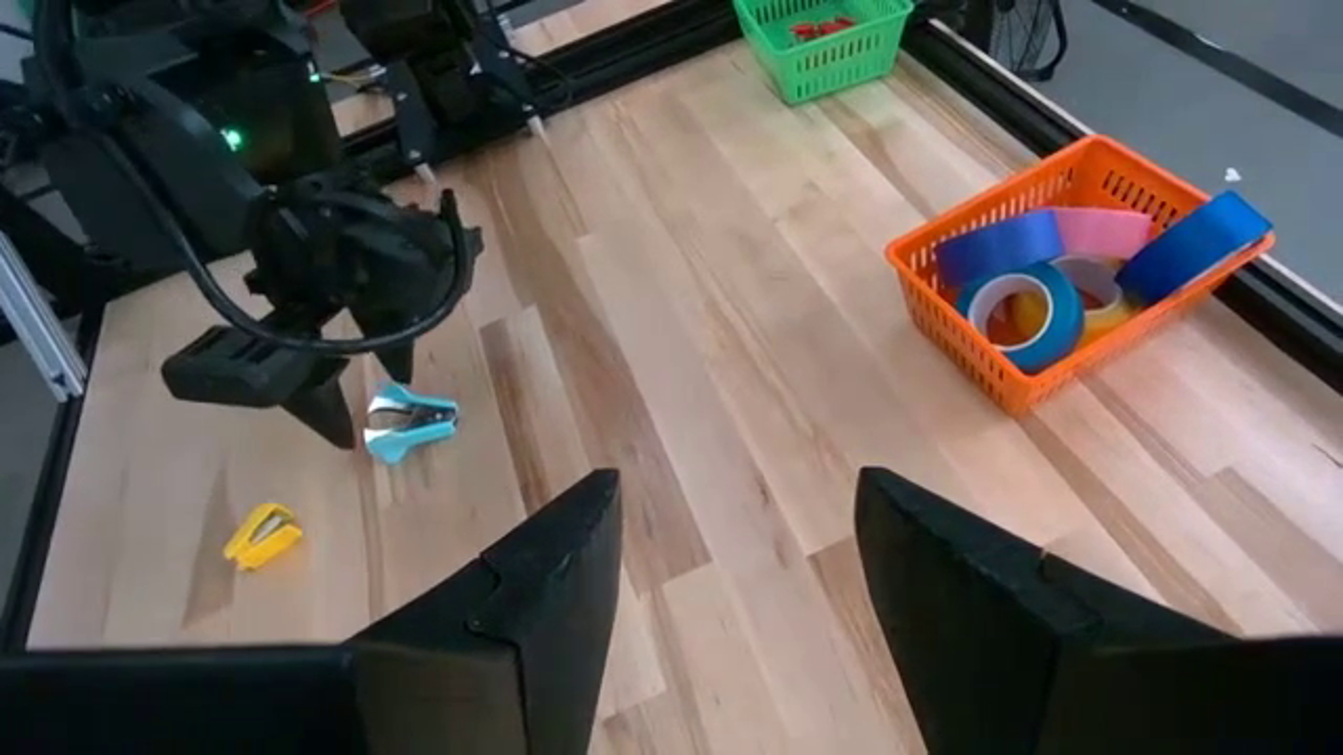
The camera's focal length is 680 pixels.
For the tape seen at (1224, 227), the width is 2.7 cm.
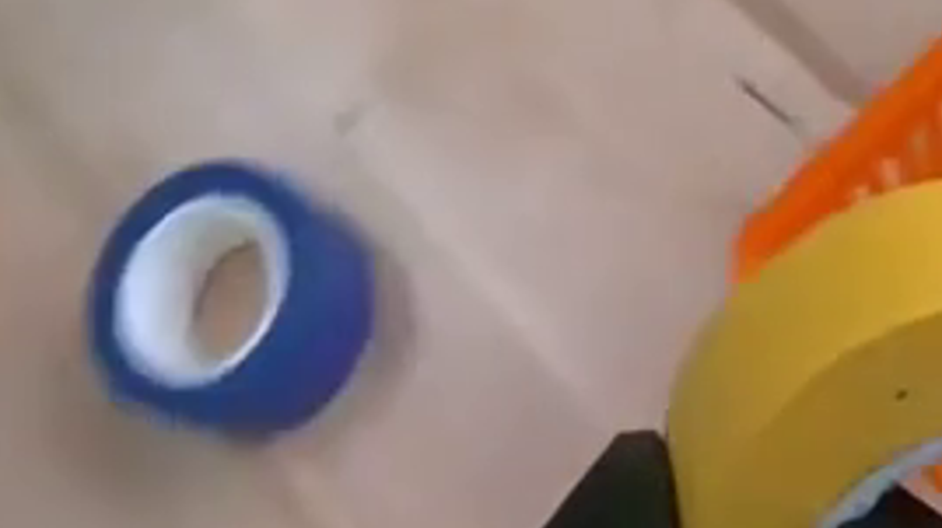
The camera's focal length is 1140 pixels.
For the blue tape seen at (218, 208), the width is 6.5 cm.
